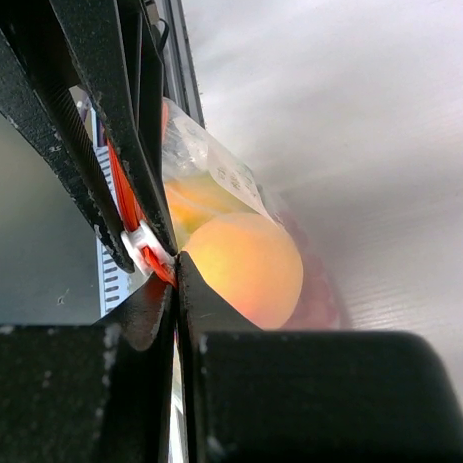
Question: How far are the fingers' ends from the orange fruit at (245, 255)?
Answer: around 99 millimeters

